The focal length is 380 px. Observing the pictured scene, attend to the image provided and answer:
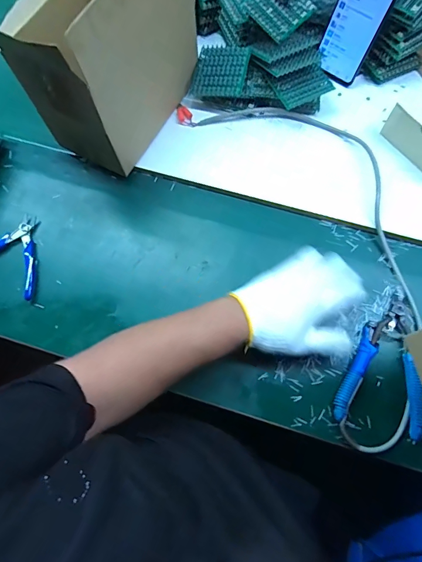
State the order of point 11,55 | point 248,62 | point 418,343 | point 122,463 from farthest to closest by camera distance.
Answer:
point 248,62, point 11,55, point 418,343, point 122,463

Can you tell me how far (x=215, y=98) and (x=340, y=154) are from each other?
0.217 metres

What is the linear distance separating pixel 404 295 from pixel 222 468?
333mm

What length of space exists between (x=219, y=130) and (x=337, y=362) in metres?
0.398

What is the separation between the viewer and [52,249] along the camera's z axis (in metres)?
0.562

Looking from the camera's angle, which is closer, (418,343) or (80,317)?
(418,343)

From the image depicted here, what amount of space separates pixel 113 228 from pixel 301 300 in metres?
0.294

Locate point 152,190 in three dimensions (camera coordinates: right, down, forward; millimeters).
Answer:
(-91, -139, 584)

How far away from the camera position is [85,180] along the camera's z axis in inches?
23.34

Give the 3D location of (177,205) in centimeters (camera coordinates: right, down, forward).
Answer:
(-5.1, -11.5, 57.5)

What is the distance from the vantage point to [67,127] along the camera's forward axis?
0.519 m

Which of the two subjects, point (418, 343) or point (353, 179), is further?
point (353, 179)

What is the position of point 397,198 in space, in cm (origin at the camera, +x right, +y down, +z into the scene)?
(29.2, -12.9, 59.2)

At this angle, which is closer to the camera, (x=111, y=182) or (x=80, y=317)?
(x=80, y=317)

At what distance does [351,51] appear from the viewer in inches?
22.87

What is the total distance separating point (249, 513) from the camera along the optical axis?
33.6cm

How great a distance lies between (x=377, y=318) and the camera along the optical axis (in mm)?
512

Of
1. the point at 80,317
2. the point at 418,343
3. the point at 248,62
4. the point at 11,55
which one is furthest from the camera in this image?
the point at 248,62

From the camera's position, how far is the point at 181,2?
0.487 meters

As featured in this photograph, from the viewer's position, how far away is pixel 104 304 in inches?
20.97

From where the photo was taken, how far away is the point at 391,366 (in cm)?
49.4

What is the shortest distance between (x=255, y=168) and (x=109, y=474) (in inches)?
20.02

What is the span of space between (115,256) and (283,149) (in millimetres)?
318
